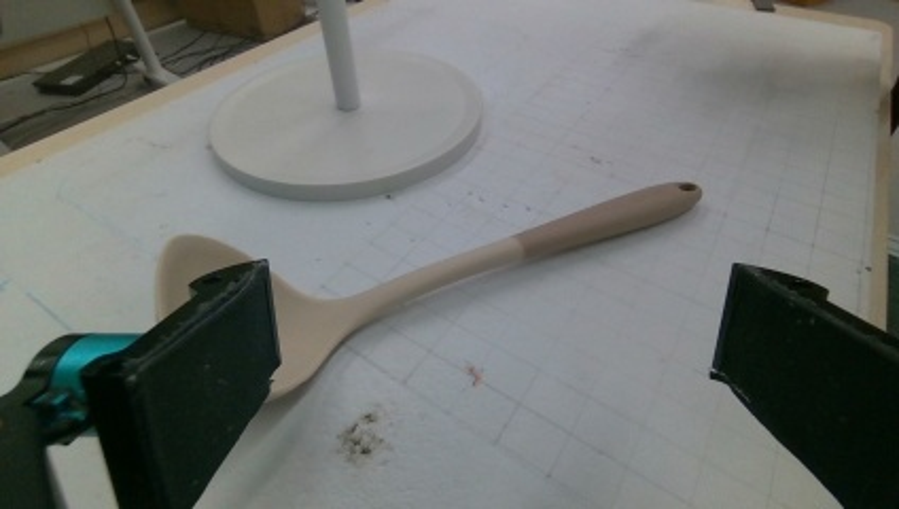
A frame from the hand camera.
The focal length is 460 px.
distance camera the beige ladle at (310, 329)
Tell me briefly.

0.225 m, roughly.

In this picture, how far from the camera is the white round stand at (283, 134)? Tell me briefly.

Close to 0.334 m.

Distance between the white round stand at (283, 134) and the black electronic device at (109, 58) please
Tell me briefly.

Estimated: 2.092 m.

